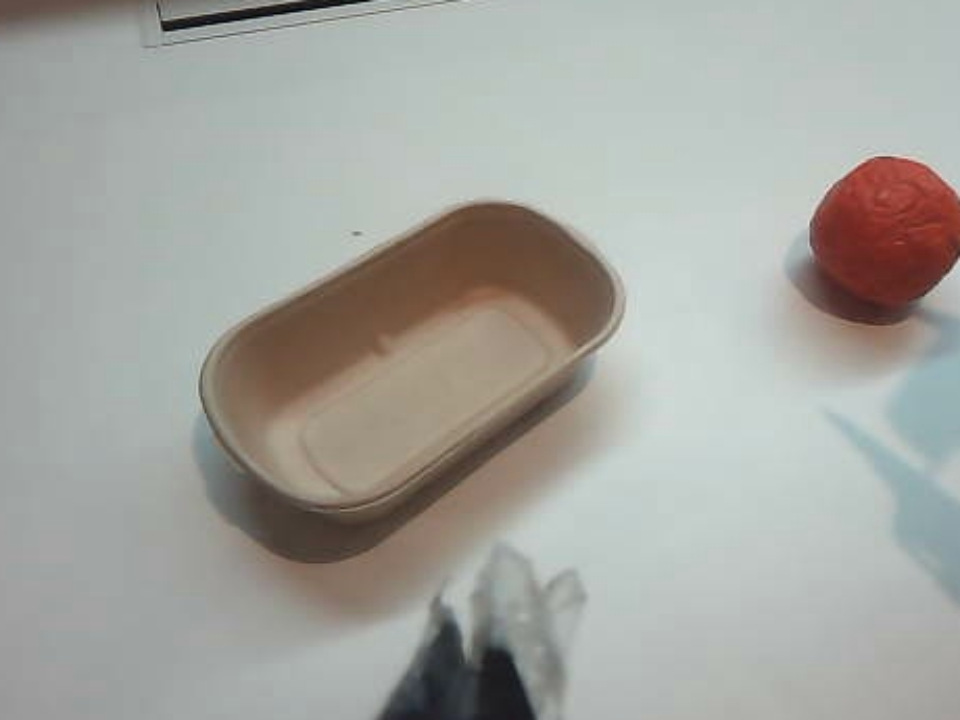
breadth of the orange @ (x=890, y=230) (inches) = 2.9
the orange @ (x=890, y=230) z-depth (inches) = 18.1
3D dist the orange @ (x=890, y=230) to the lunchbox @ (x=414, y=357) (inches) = 9.5
